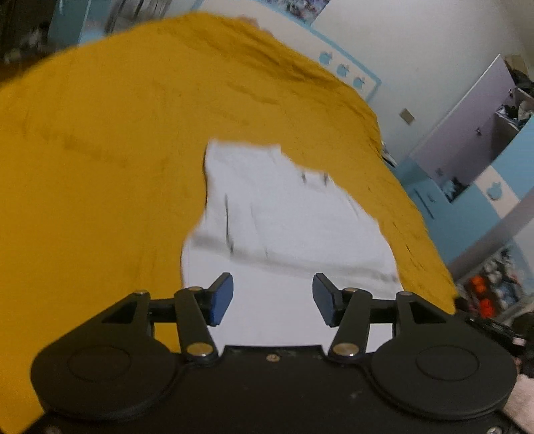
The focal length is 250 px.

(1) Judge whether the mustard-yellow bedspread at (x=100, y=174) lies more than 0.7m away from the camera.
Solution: Nope.
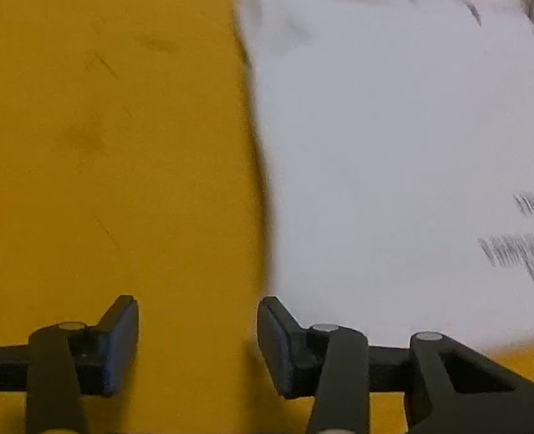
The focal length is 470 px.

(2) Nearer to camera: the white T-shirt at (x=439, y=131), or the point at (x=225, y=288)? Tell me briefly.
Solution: The closer one is the point at (x=225, y=288).
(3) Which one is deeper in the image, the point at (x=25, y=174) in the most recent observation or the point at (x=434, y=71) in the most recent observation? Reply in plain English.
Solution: The point at (x=434, y=71) in the most recent observation, by depth.
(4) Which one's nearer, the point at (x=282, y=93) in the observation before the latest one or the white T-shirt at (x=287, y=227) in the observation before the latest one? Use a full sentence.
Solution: The white T-shirt at (x=287, y=227) in the observation before the latest one is nearer the lens.
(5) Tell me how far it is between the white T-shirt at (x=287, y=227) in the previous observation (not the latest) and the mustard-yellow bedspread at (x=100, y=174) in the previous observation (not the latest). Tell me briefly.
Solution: That's roughly 0.340m.
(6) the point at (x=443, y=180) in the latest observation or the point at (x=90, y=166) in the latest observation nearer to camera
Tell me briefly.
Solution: Closer: the point at (x=90, y=166) in the latest observation
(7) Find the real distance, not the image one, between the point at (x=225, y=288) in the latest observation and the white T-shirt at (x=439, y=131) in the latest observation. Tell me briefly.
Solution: Roughly 0.202m in a straight line.
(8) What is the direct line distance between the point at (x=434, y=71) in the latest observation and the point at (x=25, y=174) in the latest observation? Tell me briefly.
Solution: It comes to 0.316m.
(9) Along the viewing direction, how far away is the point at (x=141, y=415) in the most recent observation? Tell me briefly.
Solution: It's roughly 0.194m from the lens.
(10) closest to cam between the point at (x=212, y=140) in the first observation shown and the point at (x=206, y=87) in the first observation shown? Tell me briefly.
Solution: It's the point at (x=212, y=140) in the first observation shown.
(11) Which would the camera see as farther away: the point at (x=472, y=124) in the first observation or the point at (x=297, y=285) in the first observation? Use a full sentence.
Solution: It would be the point at (x=472, y=124) in the first observation.
